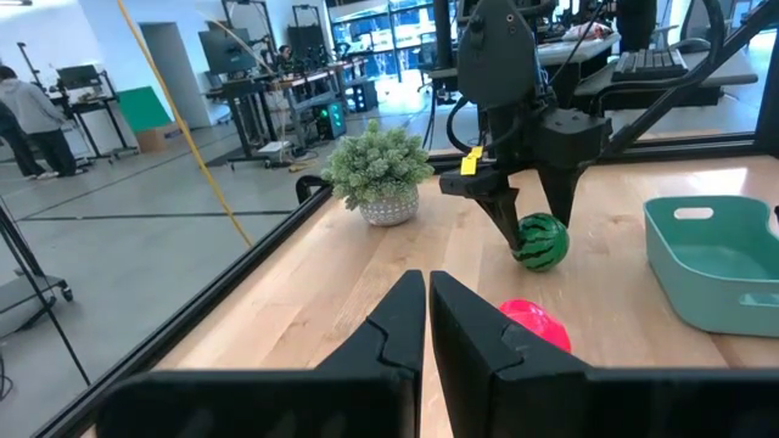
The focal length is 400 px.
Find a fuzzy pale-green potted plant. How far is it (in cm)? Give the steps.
Location: (374, 172)
Endpoints: (335, 152), (418, 191)
Apparent size = √((418 - 335)² + (191 - 152)²) = 92 px
Actual size ≈ 12.9 cm
Depth = focal length × actual size / apparent size = 400 × 12.9 / 92 = 56.1 cm
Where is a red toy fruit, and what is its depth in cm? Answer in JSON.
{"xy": [523, 310], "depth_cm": 30.6}
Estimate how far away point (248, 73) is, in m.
4.21
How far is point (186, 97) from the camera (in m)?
5.59
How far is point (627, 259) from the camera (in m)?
0.42
